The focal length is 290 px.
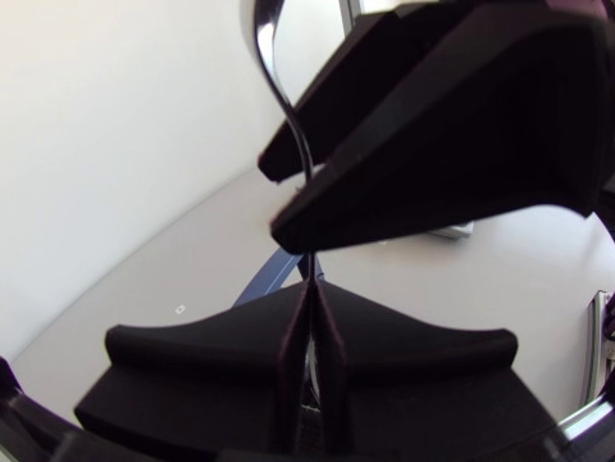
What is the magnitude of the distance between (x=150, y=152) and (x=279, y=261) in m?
0.573

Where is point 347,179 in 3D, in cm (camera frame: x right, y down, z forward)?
(0.9, -1.1, 6.3)

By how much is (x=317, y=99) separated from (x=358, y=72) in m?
0.018

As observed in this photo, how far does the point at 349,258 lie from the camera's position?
1.614 ft

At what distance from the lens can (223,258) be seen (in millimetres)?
552

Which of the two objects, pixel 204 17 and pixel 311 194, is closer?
pixel 311 194

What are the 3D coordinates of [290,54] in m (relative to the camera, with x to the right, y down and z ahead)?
(-0.060, -0.591, 0.849)

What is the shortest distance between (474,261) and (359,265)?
198 mm

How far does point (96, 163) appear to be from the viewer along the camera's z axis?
50.3 cm

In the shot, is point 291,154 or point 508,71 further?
point 291,154

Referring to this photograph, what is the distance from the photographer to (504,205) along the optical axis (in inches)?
2.24

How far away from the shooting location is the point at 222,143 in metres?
0.763

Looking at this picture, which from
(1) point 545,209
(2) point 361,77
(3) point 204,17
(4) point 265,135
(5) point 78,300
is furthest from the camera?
(4) point 265,135

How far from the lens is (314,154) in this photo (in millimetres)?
102

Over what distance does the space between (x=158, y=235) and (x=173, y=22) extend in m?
0.537

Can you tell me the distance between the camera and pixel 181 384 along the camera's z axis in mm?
38

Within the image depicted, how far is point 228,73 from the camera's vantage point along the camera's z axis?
0.701 m
